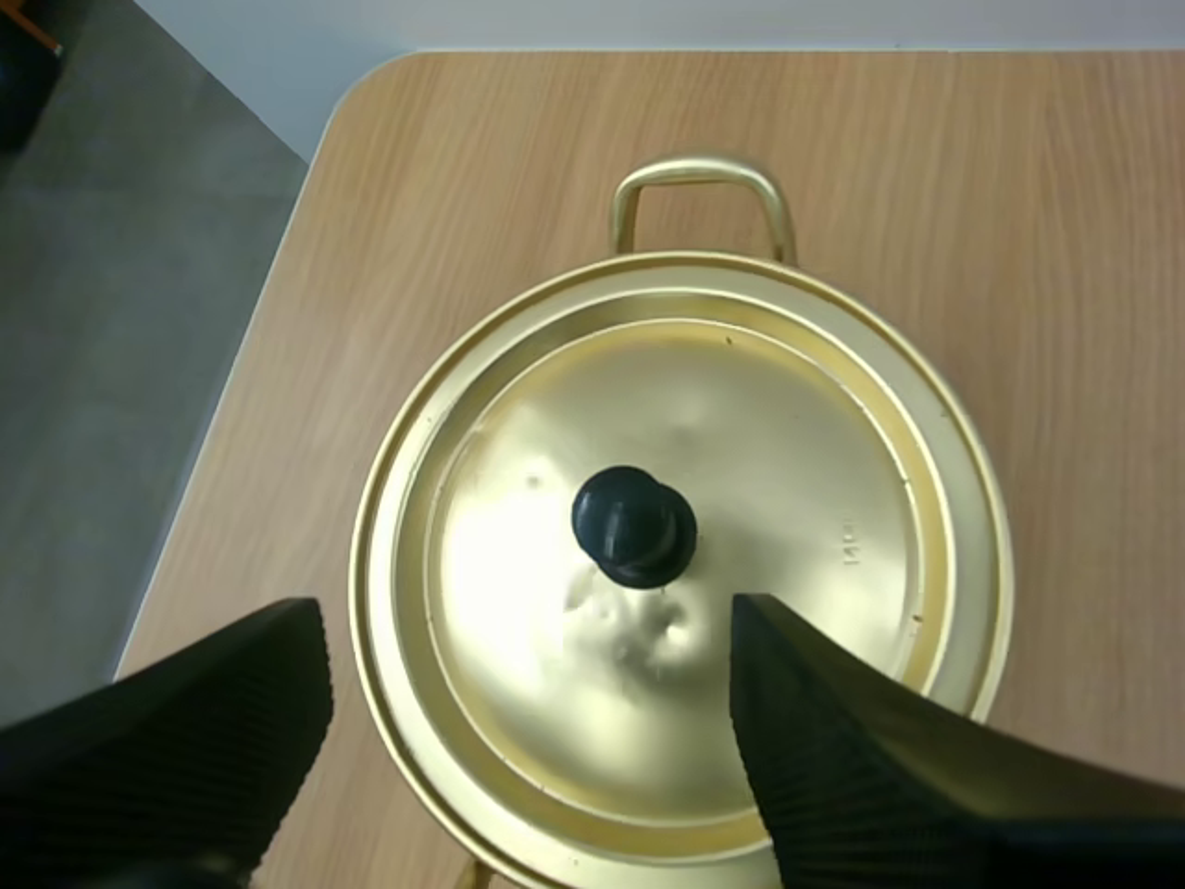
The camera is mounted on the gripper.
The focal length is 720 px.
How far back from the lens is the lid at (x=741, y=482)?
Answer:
about 18.6 centimeters
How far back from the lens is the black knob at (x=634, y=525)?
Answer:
about 16.1 centimeters
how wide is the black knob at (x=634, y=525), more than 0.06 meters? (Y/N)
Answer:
N
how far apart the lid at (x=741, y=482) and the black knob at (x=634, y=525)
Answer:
about 3.9 centimeters
